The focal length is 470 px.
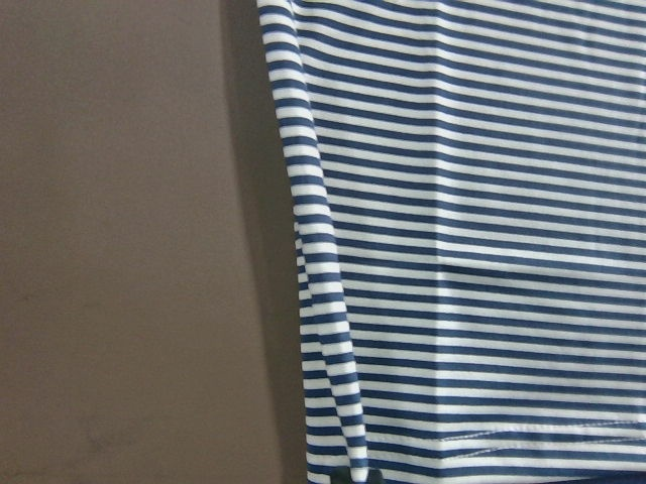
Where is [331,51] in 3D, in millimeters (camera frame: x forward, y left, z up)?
(182, -3, 75)

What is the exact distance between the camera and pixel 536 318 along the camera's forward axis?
19.0 centimetres

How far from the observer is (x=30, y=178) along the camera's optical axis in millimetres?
164

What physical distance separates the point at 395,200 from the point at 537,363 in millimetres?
88

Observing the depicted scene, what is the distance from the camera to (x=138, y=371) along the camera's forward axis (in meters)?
0.166

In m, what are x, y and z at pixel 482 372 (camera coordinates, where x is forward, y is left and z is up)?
(0.185, -0.063, -0.051)

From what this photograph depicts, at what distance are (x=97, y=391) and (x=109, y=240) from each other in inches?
2.09

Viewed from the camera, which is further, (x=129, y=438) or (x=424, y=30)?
(x=424, y=30)

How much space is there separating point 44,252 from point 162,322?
0.154 feet

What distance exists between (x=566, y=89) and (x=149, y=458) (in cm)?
21.8

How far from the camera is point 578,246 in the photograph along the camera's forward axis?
0.195 meters

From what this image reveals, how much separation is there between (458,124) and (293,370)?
11.7 centimetres

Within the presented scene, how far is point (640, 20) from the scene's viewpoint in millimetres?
203

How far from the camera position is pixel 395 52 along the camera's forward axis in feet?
0.611

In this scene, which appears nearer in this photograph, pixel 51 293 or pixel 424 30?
pixel 51 293

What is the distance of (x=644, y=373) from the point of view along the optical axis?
0.196m

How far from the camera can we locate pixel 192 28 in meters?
0.174

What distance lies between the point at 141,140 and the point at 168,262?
0.148 ft

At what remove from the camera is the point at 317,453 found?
17.0cm

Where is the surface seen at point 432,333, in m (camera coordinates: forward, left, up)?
(0.183, -0.042, -0.034)
